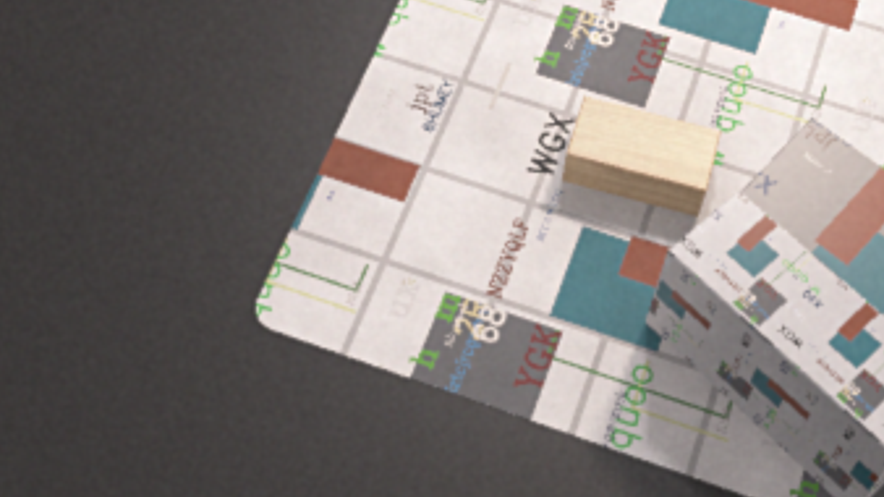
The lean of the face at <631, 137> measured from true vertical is 90°.
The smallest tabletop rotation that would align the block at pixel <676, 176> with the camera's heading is 77°.
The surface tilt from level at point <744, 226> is 0°.
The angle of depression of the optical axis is 62°.
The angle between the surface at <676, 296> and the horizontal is 90°.
